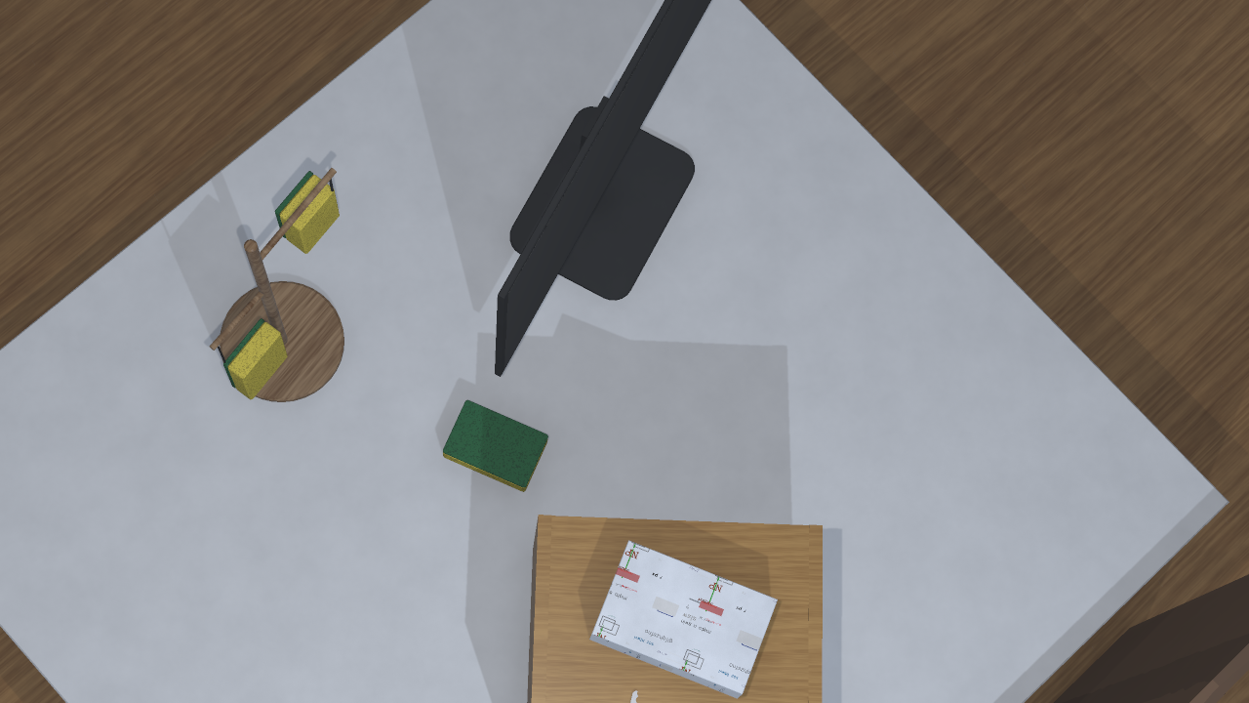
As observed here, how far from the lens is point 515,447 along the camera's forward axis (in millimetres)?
2696

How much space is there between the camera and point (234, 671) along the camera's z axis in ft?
8.660

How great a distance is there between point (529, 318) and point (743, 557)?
0.398 m

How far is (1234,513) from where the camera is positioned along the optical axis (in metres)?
3.502

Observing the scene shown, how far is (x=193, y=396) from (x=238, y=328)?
0.328ft

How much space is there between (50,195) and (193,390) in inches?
36.16

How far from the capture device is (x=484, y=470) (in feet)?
8.815

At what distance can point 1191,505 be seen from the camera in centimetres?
276.7

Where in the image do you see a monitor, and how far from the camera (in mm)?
[601, 189], 2681 mm

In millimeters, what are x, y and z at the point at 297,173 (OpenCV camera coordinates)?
(-413, -225, 2799)

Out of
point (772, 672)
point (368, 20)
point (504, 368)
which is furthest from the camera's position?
point (368, 20)

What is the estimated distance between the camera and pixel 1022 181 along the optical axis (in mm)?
3618

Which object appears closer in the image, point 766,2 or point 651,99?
point 651,99

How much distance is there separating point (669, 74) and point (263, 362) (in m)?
0.622

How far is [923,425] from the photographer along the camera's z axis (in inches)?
109.07

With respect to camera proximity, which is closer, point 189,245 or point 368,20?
point 189,245

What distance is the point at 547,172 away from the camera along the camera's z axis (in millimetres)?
2810

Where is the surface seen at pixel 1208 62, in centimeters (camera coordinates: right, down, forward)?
(97.2, -48.0, 369.2)
